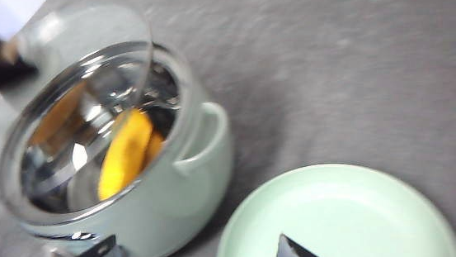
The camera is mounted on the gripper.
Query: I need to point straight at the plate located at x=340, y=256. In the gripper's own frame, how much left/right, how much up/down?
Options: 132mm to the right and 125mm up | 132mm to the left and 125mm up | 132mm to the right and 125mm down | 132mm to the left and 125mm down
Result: 132mm to the right and 125mm down
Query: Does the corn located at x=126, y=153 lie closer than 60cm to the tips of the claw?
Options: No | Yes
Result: Yes
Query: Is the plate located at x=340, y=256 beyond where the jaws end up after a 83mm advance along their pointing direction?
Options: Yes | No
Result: Yes
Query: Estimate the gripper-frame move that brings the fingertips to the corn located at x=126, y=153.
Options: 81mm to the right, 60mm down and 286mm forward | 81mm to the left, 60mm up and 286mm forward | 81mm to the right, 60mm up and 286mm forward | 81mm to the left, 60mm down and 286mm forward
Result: 81mm to the left, 60mm down and 286mm forward
